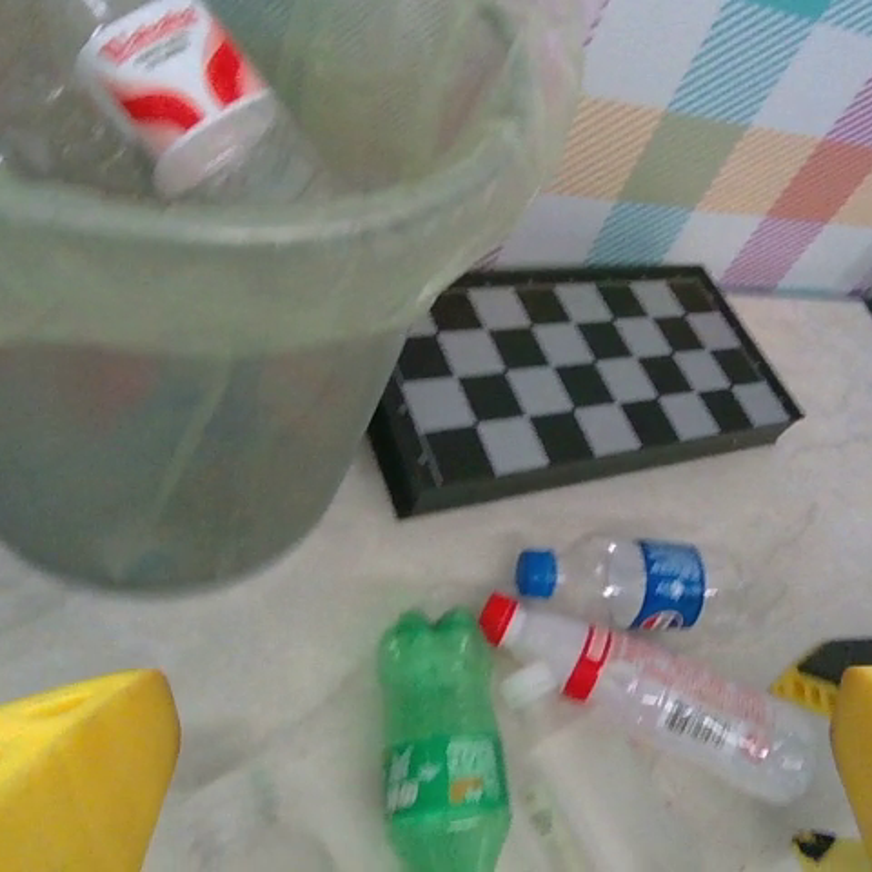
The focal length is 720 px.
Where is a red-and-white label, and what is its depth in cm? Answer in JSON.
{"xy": [168, 68], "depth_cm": 27.6}
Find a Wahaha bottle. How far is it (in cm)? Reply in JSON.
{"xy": [749, 736], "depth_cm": 39.4}
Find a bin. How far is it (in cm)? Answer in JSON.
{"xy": [155, 376], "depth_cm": 23.9}
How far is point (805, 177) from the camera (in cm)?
66.3
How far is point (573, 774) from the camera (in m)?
0.379
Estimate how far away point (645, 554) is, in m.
0.444
